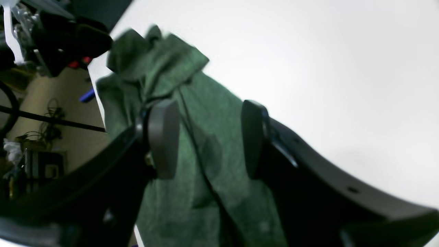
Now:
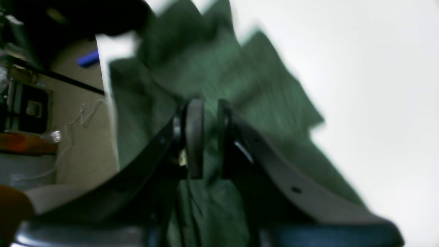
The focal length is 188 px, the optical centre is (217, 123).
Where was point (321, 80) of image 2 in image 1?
[208, 44]
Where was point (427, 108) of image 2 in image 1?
[253, 37]
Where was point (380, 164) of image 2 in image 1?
[240, 73]
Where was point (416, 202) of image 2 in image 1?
[258, 83]
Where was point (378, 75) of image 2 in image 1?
[231, 31]
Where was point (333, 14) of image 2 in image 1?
[207, 11]
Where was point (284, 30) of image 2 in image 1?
[187, 27]
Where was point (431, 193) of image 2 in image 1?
[264, 76]
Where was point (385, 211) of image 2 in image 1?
[247, 95]
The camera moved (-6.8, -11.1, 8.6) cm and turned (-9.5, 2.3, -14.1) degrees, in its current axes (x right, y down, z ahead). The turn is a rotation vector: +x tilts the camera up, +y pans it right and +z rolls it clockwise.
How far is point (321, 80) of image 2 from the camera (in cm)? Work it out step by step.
Match in image 1: (208, 44)
Lens distortion: small
Corrected for the turn = (208, 44) rotated by (9.5, -2.3, 14.1) degrees = (225, 4)
Parallax in x = 225 - 321 = -96 px
Pixels from centre = 225 - 217 = 8 px
Depth = (focal length * move right - pixels from centre * move ahead) / parallax = (188 * (-6.8) - 8 * 8.6) / (-96) = (-1278.4 - 68.8) / (-96) = -1347.2 / (-96) = 14.0 cm
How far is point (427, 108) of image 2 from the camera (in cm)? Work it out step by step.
Match in image 1: (253, 37)
Lens distortion: small
Corrected for the turn = (253, 37) rotated by (9.5, -2.3, 14.1) degrees = (274, 9)
Parallax in x = 274 - 427 = -153 px
Pixels from centre = 274 - 217 = 57 px
Depth = (focal length * move right - pixels from centre * move ahead) / parallax = (188 * (-6.8) - 57 * 8.6) / (-153) = (-1278.4 - 490.2) / (-153) = -1768.6 / (-153) = 11.6 cm
